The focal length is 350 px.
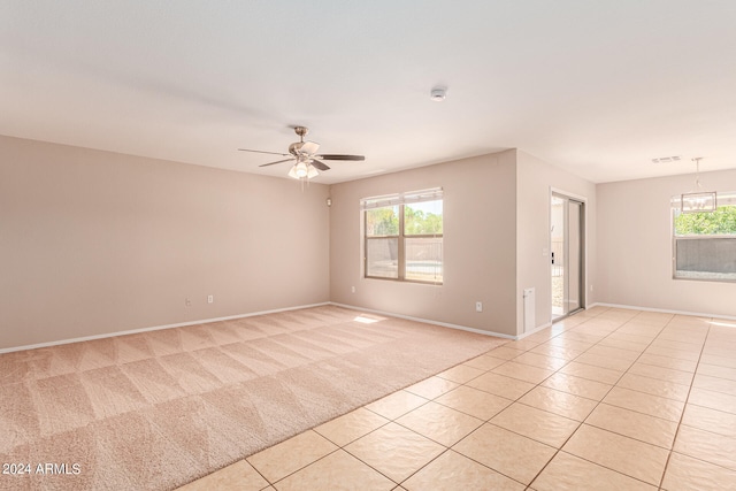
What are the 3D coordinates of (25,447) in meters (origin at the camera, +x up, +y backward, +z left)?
(-1.23, -2.12, 2.08)

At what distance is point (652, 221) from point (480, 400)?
5.57m

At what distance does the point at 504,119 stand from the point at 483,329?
9.05 ft

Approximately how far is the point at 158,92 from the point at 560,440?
12.7ft

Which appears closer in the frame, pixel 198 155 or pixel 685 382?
pixel 685 382

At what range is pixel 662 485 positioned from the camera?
5.86ft

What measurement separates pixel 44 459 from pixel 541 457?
288cm

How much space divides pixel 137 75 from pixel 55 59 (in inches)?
17.8

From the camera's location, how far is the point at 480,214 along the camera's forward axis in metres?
4.78

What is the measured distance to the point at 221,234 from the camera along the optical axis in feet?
18.3

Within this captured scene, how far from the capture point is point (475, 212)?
15.8 ft

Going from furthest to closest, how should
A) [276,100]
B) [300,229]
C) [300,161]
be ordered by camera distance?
1. [300,229]
2. [300,161]
3. [276,100]

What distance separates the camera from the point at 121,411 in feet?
8.49

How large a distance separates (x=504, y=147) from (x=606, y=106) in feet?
4.53

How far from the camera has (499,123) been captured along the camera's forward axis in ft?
11.5

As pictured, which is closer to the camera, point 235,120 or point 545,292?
point 235,120

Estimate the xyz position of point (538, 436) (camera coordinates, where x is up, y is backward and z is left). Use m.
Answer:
(-1.23, -2.24, -1.10)

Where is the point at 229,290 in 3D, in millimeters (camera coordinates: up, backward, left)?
(-728, -5664, 2251)

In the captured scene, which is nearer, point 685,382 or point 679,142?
point 685,382

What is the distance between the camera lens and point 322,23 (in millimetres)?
1932

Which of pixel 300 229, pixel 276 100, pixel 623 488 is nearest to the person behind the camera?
pixel 623 488

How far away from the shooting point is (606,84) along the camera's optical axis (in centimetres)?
262

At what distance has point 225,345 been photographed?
4227 millimetres
